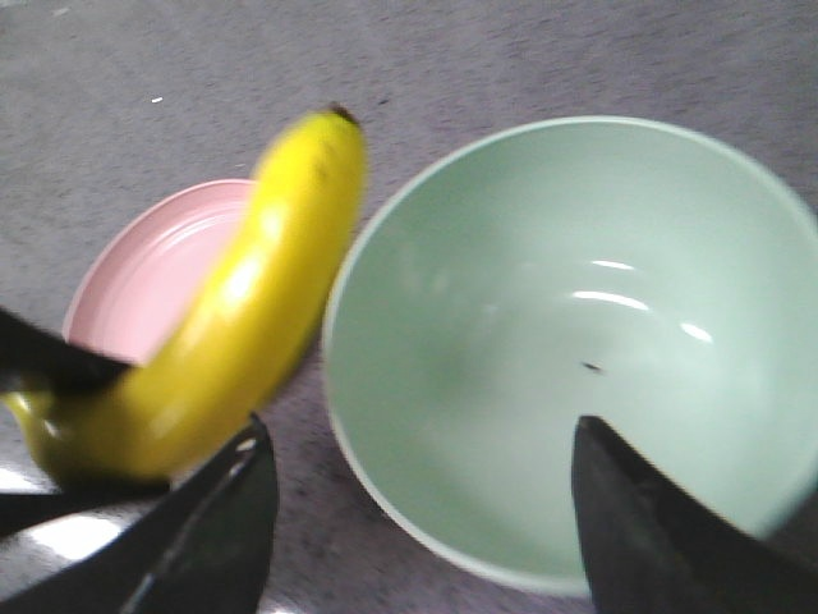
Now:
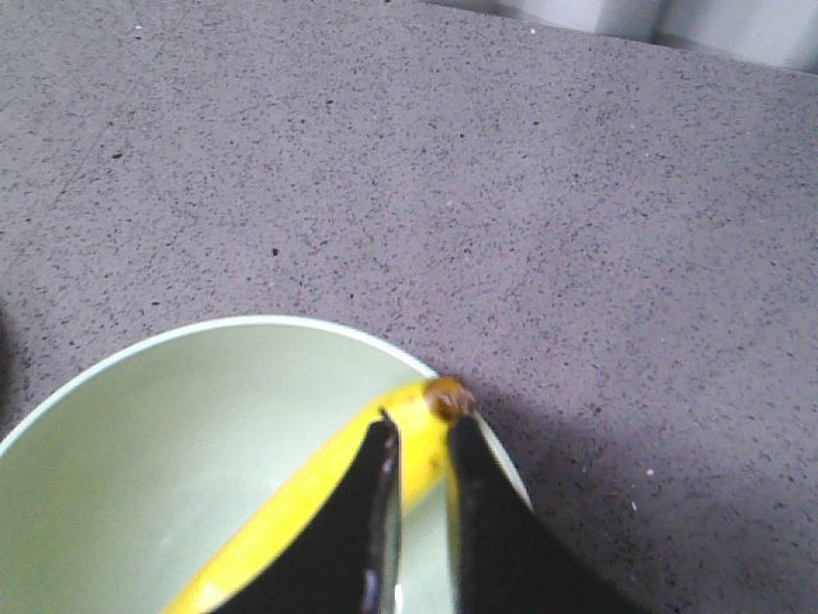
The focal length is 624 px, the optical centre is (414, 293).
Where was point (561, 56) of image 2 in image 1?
out of view
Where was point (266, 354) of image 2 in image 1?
[538, 165]
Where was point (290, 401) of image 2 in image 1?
[560, 211]
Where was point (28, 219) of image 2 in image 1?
hidden
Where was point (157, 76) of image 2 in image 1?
[407, 35]
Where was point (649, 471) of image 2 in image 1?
out of view
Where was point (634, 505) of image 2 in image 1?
out of view
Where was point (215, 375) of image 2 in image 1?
[498, 193]
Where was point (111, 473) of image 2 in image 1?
[430, 280]
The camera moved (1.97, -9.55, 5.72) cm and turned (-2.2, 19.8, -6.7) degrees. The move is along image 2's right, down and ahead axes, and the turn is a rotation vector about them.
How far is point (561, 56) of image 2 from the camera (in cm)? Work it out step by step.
In image 1: out of view, so can't triangulate
Estimated depth ≈ 43.5 cm
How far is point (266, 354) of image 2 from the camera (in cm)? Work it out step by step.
In image 1: (538, 165)
Lens distortion: small
Corrected for the turn = (538, 165) rotated by (2.2, -19.8, 6.7) degrees = (336, 144)
Parallax in y = 144 - 354 = -210 px
Pixels from centre = 144 - 293 = -149 px
Depth = (focal length * move down - pixels from centre * move ahead) / parallax = (624 * (-9.55) - (-149) * 5.72) / (-210) = (-5959.2 - (-852.28)) / (-210) = -5106.92 / (-210) = 24.3 cm
